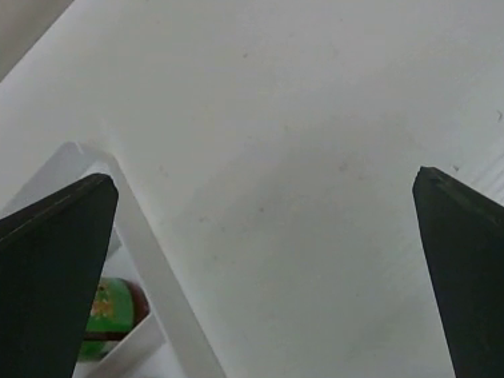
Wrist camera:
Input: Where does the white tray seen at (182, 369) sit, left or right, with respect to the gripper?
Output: That's left.
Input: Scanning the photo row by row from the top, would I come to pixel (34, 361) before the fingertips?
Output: No.
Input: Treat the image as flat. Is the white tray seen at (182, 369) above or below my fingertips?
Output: In the image, the white tray seen at (182, 369) is below the fingertips.
